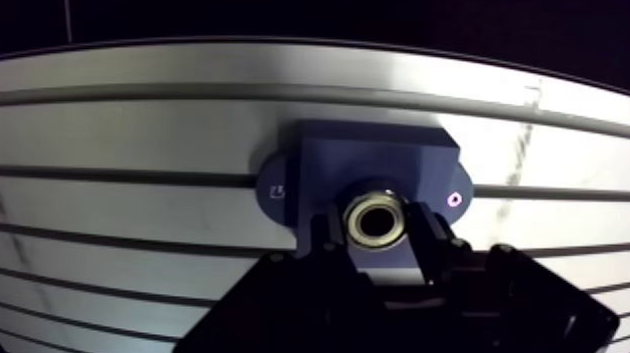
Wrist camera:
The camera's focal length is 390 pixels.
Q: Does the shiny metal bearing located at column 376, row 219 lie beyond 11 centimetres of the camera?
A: yep
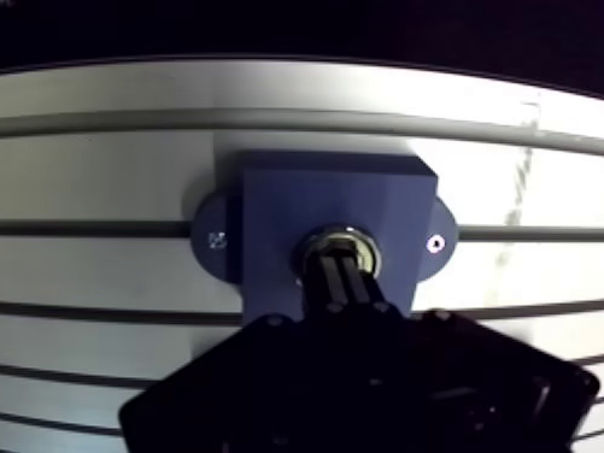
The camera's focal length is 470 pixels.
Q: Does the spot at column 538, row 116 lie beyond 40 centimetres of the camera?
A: nope
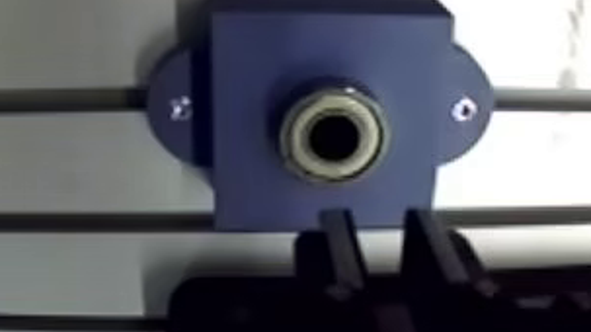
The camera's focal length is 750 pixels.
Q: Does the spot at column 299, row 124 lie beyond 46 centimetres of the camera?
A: nope
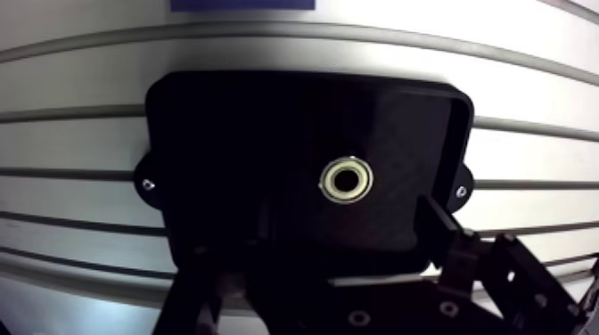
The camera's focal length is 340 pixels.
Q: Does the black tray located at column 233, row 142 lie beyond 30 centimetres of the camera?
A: nope
